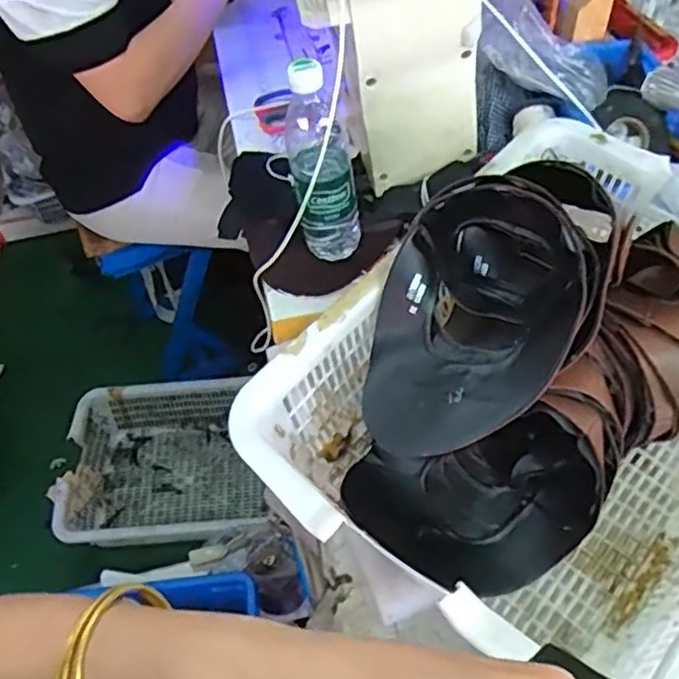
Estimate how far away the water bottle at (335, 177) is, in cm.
72.6
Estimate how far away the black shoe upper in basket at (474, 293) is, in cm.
53.7
